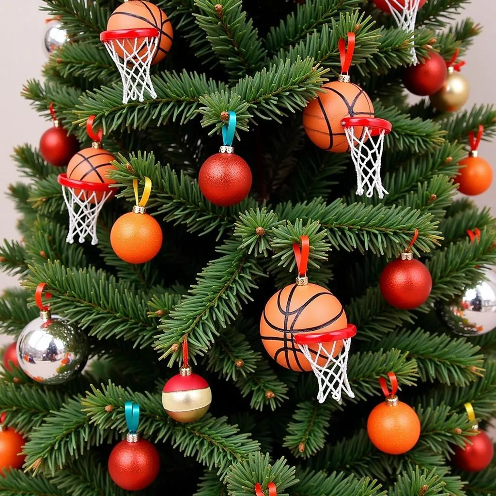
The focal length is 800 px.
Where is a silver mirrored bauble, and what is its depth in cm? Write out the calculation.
Position in the image: (52, 349)
Edge pixels: (17, 339), (86, 359)
Apparent size = sqrt((86 - 17)**2 + (359 - 339)**2) = 72 px
True size ~ 8.8 cm
Distance from the camera = focal length * true size / apparent size = 800 * 8.8 / 72 = 97.8 cm
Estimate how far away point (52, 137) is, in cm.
106.4
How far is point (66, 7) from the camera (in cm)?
97.9
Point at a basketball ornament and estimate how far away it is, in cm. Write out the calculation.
Position in the image: (309, 330)
Edge pixels: (292, 246), (338, 401)
Apparent size = sqrt((338 - 292)**2 + (401 - 246)**2) = 162 px
True size ~ 17.1 cm
Distance from the camera = focal length * true size / apparent size = 800 * 17.1 / 162 = 84.4 cm
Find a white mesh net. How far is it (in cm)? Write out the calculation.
Position in the image: (367, 159)
Edge pixels: (363, 127), (371, 195)
Apparent size = sqrt((371 - 363)**2 + (195 - 127)**2) = 68 px
True size ~ 7.8 cm
Distance from the camera = focal length * true size / apparent size = 800 * 7.8 / 68 = 91.8 cm
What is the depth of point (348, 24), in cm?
88.0
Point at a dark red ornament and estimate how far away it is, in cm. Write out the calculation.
Position in the image: (225, 179)
Edge pixels: (225, 147), (228, 206)
Apparent size = sqrt((228 - 225)**2 + (206 - 147)**2) = 59 px
True size ~ 6.4 cm
Distance from the camera = focal length * true size / apparent size = 800 * 6.4 / 59 = 86.8 cm
